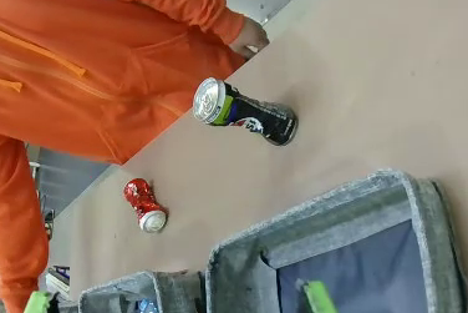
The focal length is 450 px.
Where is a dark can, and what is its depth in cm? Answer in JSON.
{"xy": [244, 114], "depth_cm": 54.1}
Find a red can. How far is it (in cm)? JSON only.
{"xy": [143, 205], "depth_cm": 84.2}
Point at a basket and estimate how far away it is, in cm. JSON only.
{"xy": [425, 233], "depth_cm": 30.2}
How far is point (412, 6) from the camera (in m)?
0.43
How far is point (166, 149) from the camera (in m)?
0.88
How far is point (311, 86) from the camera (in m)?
0.56
